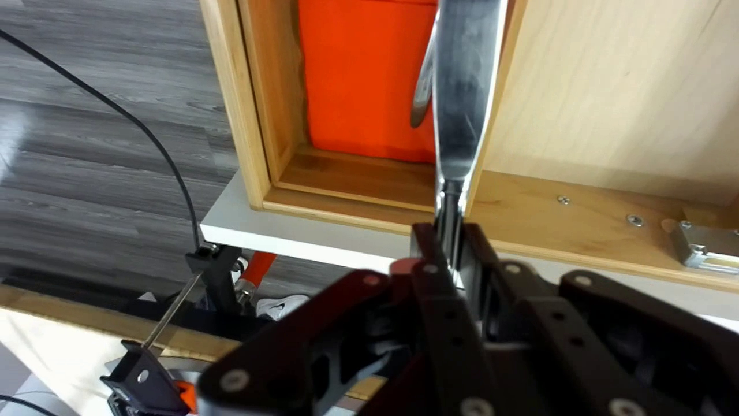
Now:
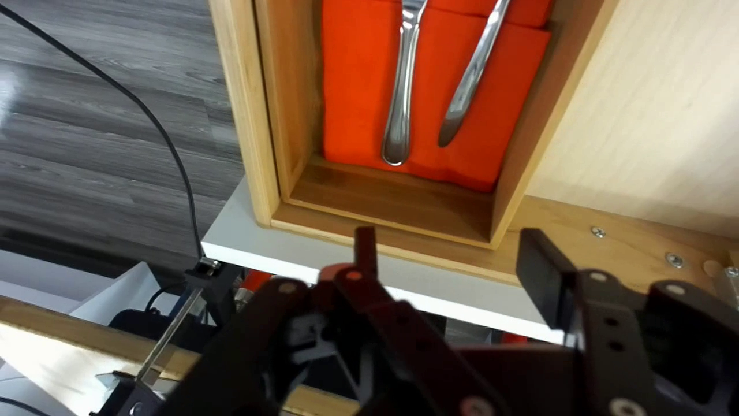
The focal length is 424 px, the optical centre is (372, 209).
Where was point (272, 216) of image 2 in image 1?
[264, 198]
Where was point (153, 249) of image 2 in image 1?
[158, 279]
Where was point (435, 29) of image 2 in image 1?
[397, 21]
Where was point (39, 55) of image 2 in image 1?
[48, 94]
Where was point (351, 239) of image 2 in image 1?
[337, 215]
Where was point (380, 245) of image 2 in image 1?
[364, 219]
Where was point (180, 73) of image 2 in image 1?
[182, 104]
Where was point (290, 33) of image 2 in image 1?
[271, 29]
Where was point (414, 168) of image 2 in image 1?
[392, 151]
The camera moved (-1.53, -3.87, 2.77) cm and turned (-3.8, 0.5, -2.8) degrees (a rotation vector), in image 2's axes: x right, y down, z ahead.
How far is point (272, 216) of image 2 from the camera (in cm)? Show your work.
Match in image 1: (264, 198)
Lens distortion: small
With the camera's turn undone = (264, 198) rotated by (3.8, -0.5, 2.8) degrees = (261, 164)
Parallax in y = 164 − 216 = -52 px
Pixels from centre = 164 − 209 = -45 px
Depth = (focal length × move down − pixels from centre × move ahead) / parallax = (424 × (-3.87) − (-45) × 2.77) / (-52) = (-1640.88 − (-124.65)) / (-52) = -1516.23 / (-52) = 29.2 cm
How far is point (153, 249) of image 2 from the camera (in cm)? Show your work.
Match in image 1: (158, 279)
Lens distortion: small
With the camera's turn undone = (158, 279) rotated by (3.8, -0.5, 2.8) degrees = (153, 240)
Parallax in y = 240 − 249 = -9 px, too small to triangulate
Estimated depth ≈ 201.6 cm
